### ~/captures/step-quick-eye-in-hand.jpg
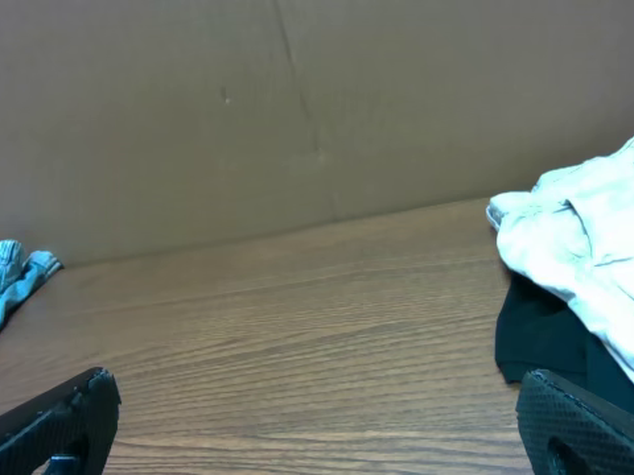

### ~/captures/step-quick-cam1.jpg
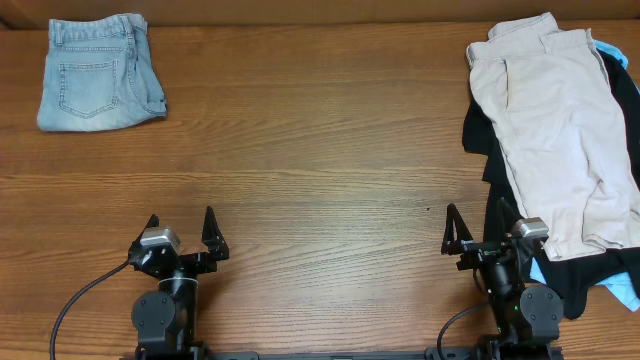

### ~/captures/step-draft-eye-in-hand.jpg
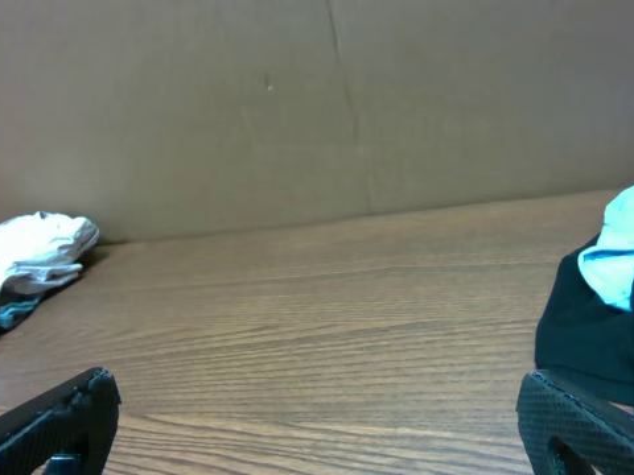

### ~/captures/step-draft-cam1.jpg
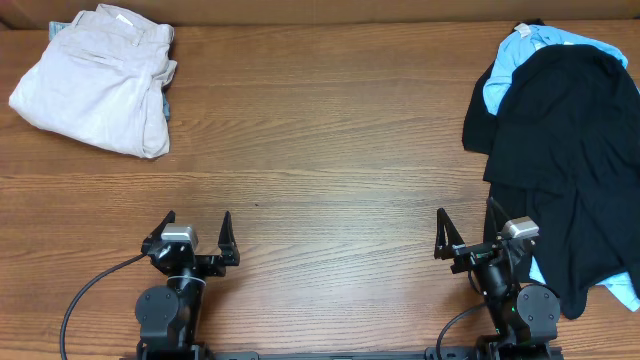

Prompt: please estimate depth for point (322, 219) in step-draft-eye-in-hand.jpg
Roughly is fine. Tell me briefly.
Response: Point (322, 219) in step-draft-eye-in-hand.jpg sits about 26 inches away.

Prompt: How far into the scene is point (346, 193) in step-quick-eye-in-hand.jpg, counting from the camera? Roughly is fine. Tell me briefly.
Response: That's 25 inches.

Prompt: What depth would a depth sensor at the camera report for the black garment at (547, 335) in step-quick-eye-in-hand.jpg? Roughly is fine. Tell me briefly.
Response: About 13 inches.

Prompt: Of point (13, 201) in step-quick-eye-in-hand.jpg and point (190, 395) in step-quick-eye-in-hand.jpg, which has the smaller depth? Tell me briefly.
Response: Point (190, 395) in step-quick-eye-in-hand.jpg, I think.

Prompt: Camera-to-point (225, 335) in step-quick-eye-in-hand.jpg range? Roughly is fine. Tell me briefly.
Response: The depth is 18 inches.

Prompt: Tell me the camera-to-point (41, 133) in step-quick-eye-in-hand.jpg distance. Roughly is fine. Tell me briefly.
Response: I'd say 25 inches.

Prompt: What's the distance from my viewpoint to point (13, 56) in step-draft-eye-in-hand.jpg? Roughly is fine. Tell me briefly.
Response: That's 25 inches.

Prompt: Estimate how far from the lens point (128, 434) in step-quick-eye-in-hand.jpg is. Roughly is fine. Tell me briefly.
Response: Close to 14 inches.

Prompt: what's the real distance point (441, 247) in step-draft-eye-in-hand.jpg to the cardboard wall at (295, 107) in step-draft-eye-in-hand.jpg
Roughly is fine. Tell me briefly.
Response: approx 11 inches

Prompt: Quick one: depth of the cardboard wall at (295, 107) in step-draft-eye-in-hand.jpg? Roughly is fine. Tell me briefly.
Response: I'd estimate 23 inches.

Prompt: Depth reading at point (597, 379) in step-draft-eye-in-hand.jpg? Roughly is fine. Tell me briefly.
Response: The camera is 11 inches from point (597, 379) in step-draft-eye-in-hand.jpg.

